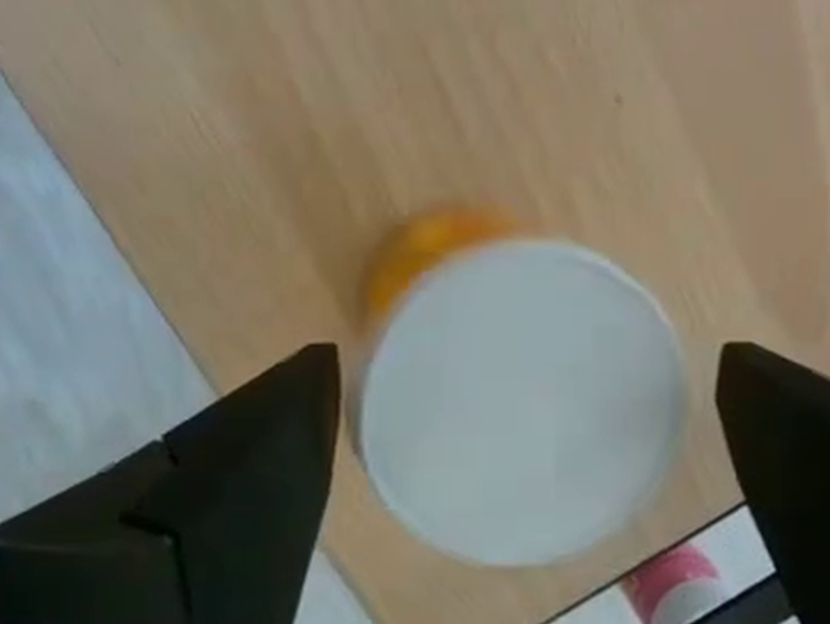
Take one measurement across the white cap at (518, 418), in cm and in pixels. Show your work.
True span ≈ 4.9 cm
Endpoints: (511, 566), (528, 238)
Span in the image = √((528 − 511)² + (566 − 238)²) = 328 px
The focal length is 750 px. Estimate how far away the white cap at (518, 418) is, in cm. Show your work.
Distance from the camera = focal length × true span ÷ span in the image = 750 × 4.9 ÷ 328 = 11.2 cm
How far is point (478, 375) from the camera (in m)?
0.107
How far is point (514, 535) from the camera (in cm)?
11.2
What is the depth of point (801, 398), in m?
0.085
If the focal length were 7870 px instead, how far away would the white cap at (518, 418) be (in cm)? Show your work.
Distance from the camera = focal length × true span ÷ span in the image = 7870 × 4.9 ÷ 328 = 117.6 cm
